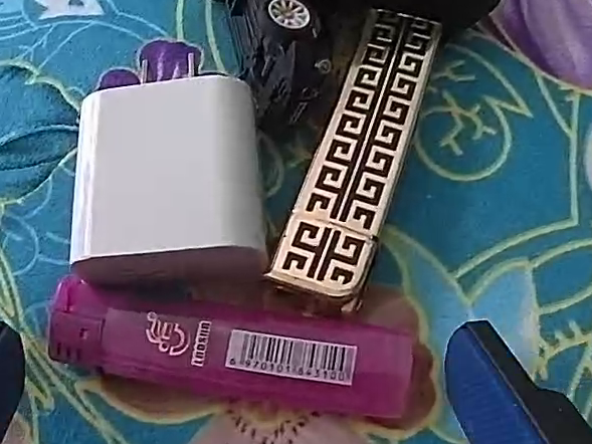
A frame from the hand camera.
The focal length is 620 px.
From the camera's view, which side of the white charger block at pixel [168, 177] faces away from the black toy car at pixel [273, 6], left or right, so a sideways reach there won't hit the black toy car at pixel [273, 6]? left
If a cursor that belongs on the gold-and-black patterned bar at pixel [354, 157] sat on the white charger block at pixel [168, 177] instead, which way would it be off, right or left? left
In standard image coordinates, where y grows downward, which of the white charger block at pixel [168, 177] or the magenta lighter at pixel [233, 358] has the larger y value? the magenta lighter
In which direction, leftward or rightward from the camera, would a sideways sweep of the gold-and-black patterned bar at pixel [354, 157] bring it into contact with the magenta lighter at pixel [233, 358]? leftward
